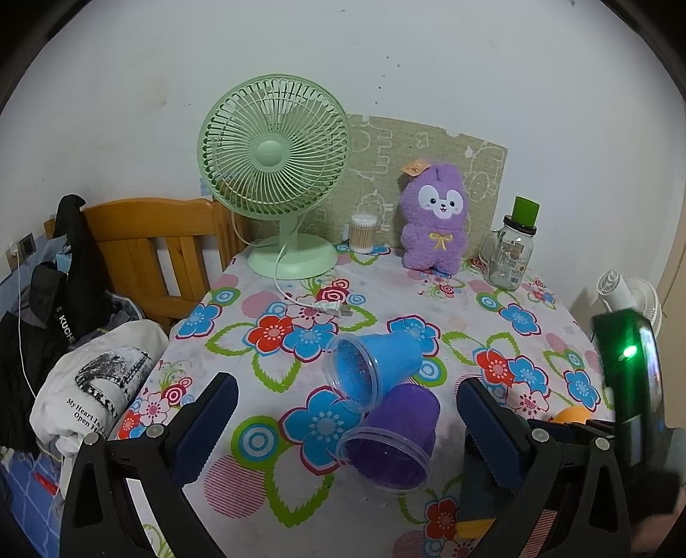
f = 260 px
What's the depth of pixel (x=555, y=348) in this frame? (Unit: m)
0.331

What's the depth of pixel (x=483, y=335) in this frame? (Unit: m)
0.355

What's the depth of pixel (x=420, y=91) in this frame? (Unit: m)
0.392

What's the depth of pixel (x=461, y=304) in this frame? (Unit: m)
0.418

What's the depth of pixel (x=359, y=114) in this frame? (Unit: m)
0.432

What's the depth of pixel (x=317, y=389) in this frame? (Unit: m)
0.269

